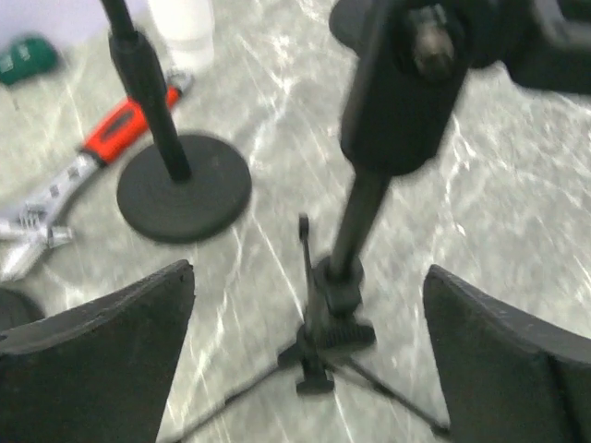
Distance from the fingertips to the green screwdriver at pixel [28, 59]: 397 mm.
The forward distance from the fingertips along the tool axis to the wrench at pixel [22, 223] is 109 mm.
